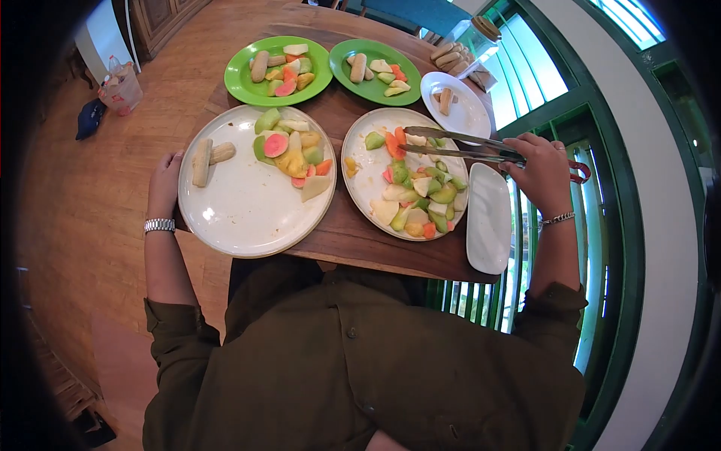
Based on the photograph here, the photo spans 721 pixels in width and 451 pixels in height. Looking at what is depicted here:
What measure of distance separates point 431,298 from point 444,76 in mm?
770

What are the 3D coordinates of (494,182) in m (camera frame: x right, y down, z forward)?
(0.297, -0.124, 0.482)

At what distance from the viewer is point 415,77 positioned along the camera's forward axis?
433mm

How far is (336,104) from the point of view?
39.1 cm

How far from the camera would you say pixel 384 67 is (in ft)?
1.380

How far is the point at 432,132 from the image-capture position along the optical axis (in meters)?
0.382

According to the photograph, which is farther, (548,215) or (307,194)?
(307,194)

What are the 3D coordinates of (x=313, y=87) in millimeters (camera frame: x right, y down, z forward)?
(-103, -271, 355)

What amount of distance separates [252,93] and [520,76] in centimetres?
74.9

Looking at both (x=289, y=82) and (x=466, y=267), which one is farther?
(x=466, y=267)

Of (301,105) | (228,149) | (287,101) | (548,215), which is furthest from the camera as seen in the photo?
(301,105)

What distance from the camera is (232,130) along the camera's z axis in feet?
1.007

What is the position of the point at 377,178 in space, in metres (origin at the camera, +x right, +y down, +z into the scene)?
(0.013, -0.095, 0.385)

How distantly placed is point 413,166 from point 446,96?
0.228 m

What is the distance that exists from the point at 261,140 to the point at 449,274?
0.407 m

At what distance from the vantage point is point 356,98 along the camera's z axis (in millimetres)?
403

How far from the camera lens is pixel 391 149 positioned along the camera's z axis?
390 millimetres

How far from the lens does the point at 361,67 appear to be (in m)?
0.374

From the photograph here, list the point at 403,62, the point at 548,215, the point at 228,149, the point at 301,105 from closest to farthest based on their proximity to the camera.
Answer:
the point at 548,215, the point at 228,149, the point at 301,105, the point at 403,62

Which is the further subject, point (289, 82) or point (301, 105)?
point (301, 105)

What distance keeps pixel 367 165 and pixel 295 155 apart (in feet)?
0.409

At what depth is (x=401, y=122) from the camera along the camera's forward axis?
424 mm

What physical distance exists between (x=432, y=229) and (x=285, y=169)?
0.828 ft
